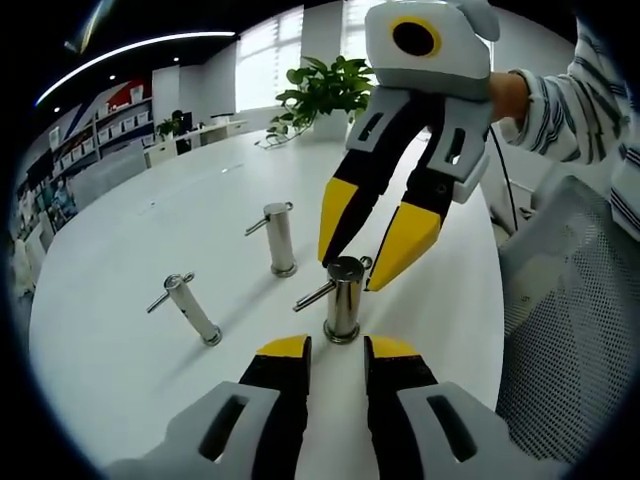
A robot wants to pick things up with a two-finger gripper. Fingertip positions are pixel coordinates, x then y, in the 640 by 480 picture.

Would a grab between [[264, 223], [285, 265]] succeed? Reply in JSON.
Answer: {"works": true}

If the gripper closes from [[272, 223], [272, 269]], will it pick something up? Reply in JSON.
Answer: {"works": true}

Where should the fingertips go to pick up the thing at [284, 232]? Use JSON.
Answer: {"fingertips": [[229, 268], [311, 221]]}

